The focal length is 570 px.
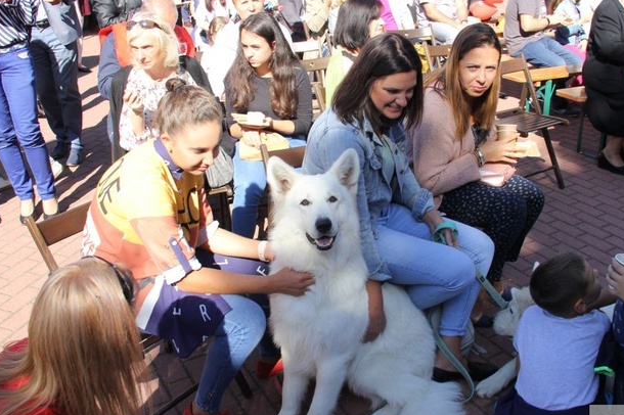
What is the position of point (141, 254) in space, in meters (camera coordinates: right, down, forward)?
(-0.74, 0.20, 2.52)

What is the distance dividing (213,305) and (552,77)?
5.21 m

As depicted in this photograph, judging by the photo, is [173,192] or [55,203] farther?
[55,203]

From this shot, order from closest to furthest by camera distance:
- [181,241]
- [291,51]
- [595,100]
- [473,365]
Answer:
[181,241] → [473,365] → [291,51] → [595,100]

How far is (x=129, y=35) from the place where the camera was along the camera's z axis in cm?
381

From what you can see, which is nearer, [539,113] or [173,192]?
[173,192]

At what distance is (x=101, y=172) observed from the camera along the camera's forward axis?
237 inches

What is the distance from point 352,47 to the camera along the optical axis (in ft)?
15.5

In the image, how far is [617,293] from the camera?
213 centimetres

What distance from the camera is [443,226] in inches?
124

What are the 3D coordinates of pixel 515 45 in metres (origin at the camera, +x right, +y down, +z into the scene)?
(2.61, -2.08, 7.14)

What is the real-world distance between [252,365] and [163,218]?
4.33 ft

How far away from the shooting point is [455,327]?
9.96 feet

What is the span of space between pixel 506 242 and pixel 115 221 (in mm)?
2342

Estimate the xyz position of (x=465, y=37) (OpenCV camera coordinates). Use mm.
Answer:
(931, -1030, 3376)

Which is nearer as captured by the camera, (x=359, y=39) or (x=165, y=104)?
(x=165, y=104)

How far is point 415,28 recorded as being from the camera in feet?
26.5

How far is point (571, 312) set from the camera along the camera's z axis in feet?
7.79

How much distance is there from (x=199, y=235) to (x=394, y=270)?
1.03 meters

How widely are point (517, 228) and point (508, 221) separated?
9cm

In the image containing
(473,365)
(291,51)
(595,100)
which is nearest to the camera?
(473,365)

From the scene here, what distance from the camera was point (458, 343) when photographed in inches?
120

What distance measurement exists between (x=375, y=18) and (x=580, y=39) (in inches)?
178
